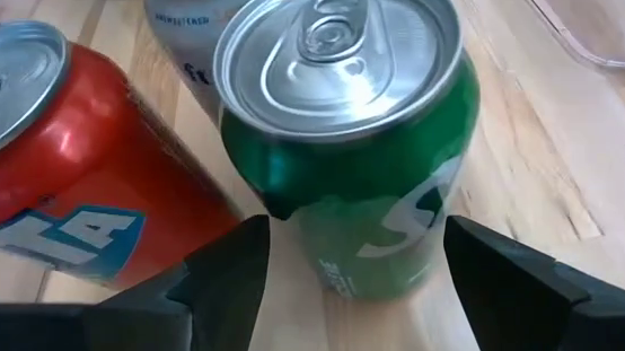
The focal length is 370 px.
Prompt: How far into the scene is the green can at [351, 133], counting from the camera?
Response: 6.5 cm

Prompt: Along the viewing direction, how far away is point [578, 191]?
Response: 17.4 cm

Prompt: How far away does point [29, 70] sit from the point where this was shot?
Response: 9.8 cm

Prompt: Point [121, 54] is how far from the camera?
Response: 30.6 cm

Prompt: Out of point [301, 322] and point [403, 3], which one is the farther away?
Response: point [301, 322]

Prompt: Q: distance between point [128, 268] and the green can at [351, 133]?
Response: 10.3 cm

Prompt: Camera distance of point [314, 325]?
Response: 16.9 cm

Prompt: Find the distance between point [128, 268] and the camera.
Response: 12.8 cm

